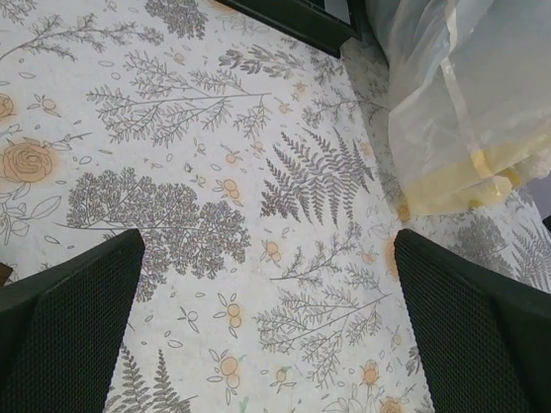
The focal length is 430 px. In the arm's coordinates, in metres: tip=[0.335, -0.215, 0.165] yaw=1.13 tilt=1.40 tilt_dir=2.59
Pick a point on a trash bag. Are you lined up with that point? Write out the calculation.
Trash bag: at (508, 18)
Spot straight below the gripper: (129, 307)
Offset right in the image ~ 0.249 m
Offset up in the image ~ 0.261 m
Image right, in the arm's axes = (cos(yaw), sin(yaw)) = (cos(1.13), sin(1.13)) = (0.427, 0.904)
Image up, in the arm's axes = (-sin(yaw), cos(yaw)) = (-0.904, 0.427)
Move = offset right * image right + offset up * image up = 0.249 * (0.427, 0.904) + 0.261 * (-0.904, 0.427) = (-0.130, 0.337) m
Target = tip + move = (0.335, -0.215) + (-0.130, 0.337) = (0.205, 0.122) m
Distance to move = sqrt((-0.130)**2 + 0.337**2) = 0.361 m
Lined up (within 0.02 m)? 0.361 >= 0.02, so no
